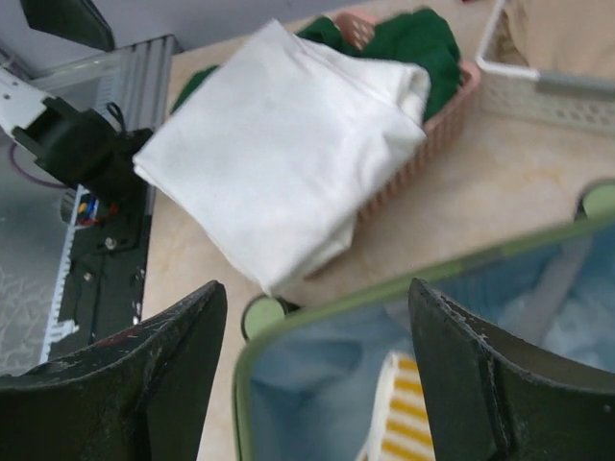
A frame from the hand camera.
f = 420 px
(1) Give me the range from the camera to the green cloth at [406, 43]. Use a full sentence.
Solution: The camera sees the green cloth at [406, 43] at a depth of 44.9 centimetres.
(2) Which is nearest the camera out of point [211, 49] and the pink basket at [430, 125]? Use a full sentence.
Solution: Between point [211, 49] and the pink basket at [430, 125], the one that comes first in depth is the pink basket at [430, 125].
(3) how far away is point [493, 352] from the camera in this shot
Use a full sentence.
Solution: The estimated depth of point [493, 352] from the camera is 8.2 centimetres.
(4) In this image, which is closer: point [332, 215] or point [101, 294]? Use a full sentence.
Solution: Point [332, 215] and point [101, 294] differ in depth, and the closer of them is point [332, 215].
